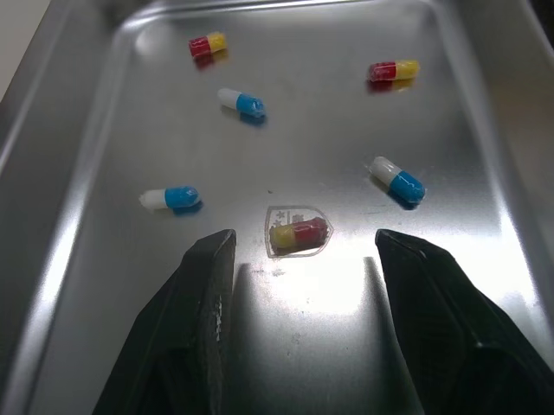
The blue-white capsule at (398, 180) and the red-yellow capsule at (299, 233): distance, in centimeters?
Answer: 4.0
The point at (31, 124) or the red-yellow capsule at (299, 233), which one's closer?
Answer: red-yellow capsule at (299, 233)
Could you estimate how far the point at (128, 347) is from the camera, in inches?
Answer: 2.4
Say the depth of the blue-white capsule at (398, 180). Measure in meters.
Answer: 0.121
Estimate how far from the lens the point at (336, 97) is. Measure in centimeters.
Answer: 15.3
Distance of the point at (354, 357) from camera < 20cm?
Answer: Yes
